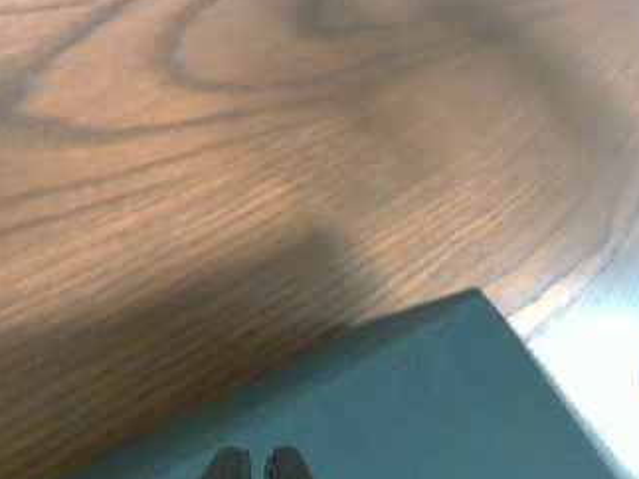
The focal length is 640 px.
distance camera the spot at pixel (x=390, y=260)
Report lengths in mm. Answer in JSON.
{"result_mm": 378}
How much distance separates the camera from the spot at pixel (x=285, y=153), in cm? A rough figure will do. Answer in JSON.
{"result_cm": 35}
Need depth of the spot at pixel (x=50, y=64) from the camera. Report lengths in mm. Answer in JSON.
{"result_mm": 286}
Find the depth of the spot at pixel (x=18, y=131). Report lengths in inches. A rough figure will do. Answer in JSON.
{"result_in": 11}
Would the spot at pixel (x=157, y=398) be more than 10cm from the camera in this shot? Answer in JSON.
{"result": true}
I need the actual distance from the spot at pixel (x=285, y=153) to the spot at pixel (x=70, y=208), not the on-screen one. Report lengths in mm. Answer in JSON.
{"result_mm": 126}
